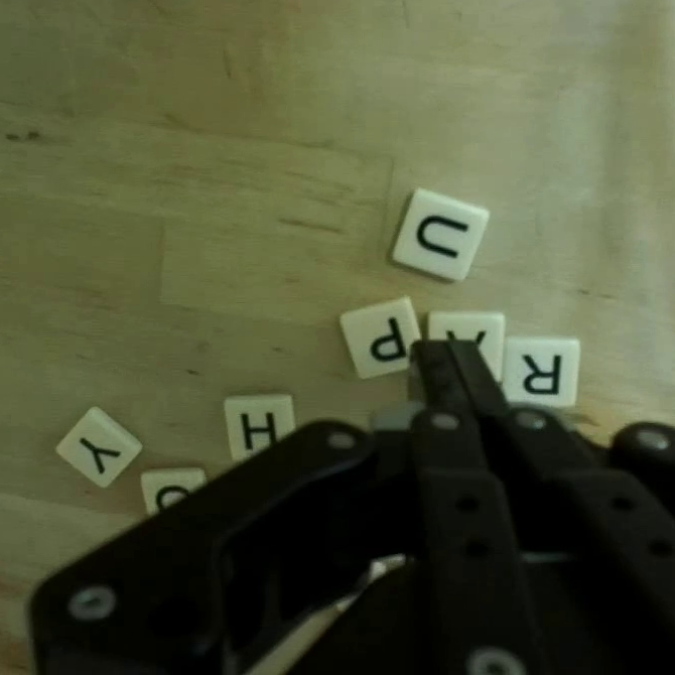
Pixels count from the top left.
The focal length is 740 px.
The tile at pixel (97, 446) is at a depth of 21.1 centimeters.
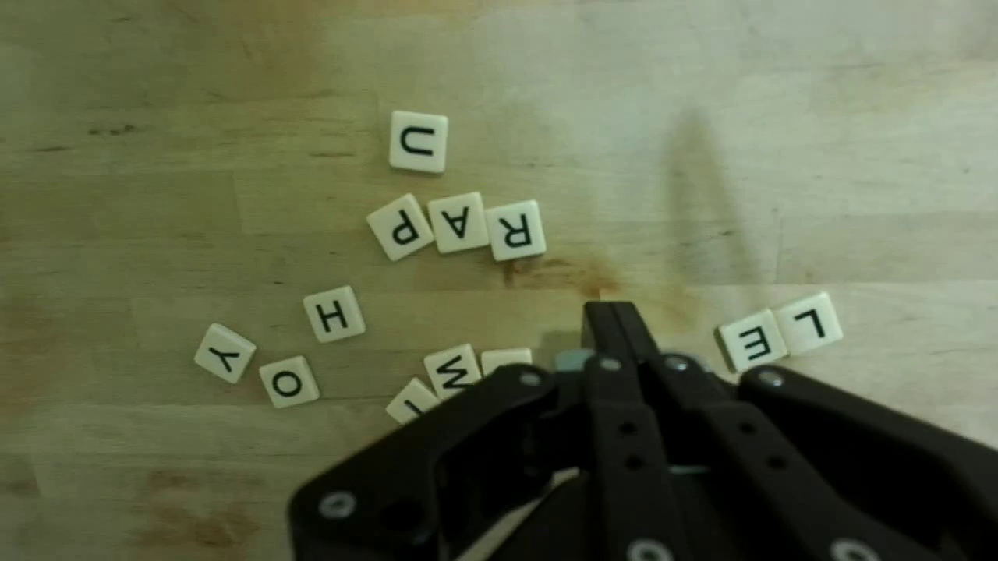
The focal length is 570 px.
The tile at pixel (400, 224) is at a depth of 20.1 centimeters.
